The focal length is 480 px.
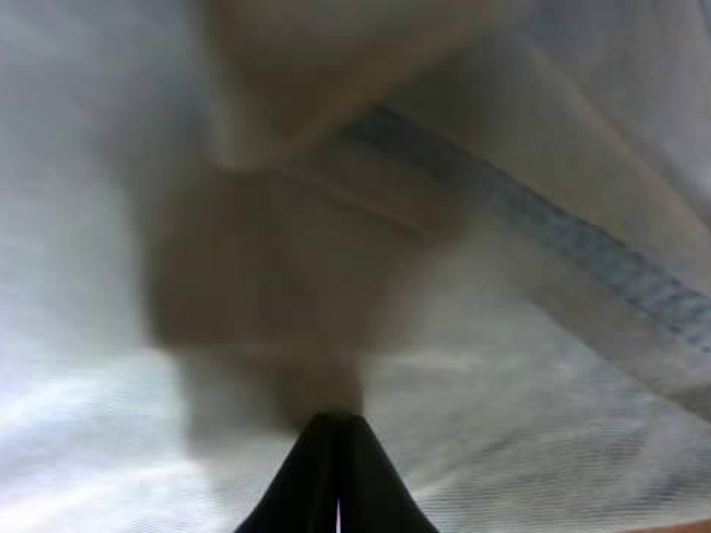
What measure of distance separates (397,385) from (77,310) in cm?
6.2

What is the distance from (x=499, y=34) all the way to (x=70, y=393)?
0.100 metres

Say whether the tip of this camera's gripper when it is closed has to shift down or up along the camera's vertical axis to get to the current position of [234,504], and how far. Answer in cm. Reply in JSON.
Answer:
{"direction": "down", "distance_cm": 2.1}

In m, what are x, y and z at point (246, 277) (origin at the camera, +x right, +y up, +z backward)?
(-0.019, -0.002, -0.083)

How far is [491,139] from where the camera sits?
0.231 ft

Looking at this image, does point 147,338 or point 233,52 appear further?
point 147,338

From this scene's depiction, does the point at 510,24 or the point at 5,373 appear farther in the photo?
the point at 5,373

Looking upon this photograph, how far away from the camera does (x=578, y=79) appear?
66mm

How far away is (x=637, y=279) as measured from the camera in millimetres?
81

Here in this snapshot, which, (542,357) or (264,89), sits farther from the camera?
(542,357)

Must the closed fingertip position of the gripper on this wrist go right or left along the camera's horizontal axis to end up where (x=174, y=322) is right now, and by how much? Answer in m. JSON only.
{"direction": "left", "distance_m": 0.029}

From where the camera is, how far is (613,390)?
94mm

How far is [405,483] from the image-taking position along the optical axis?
0.347 ft

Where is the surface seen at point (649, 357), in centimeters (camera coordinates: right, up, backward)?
(5.4, -1.7, -8.9)

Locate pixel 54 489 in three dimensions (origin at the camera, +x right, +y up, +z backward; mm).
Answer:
(-70, -52, -108)

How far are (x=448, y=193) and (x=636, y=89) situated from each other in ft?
0.093

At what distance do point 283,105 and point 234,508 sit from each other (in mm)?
92

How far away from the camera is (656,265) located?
80 mm

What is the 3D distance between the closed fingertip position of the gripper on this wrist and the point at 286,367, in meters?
0.018

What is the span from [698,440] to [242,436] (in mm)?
93

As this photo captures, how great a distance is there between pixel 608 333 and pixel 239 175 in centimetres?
6.9

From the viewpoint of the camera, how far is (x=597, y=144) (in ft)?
0.230

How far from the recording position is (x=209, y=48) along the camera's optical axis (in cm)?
6.5

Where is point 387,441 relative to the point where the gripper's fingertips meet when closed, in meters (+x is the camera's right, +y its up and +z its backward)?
(0.011, -0.002, -0.005)

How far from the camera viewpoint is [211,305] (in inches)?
3.35
